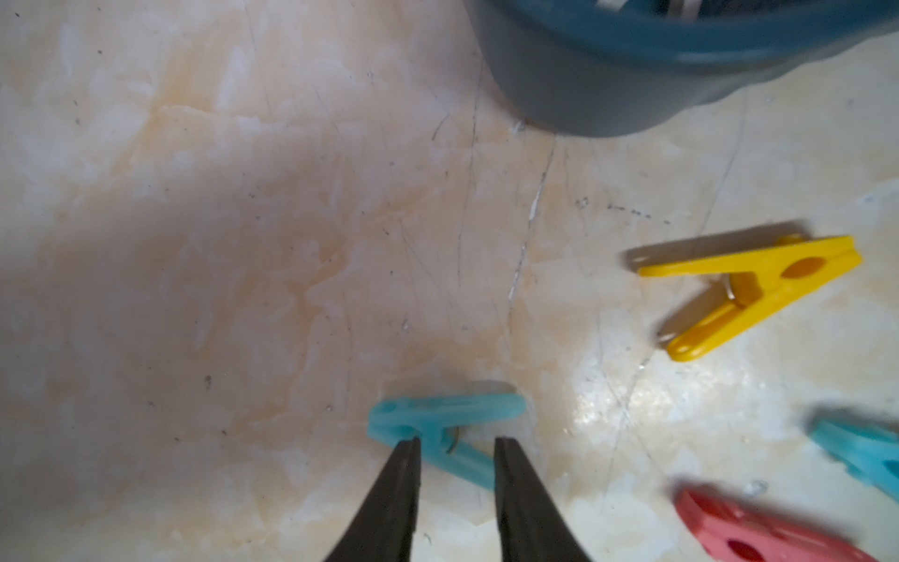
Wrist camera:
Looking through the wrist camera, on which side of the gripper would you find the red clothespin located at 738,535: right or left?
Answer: right
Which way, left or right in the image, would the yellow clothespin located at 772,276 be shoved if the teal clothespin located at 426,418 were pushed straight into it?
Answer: right
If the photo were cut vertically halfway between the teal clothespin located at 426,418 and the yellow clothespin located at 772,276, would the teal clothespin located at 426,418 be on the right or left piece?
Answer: left
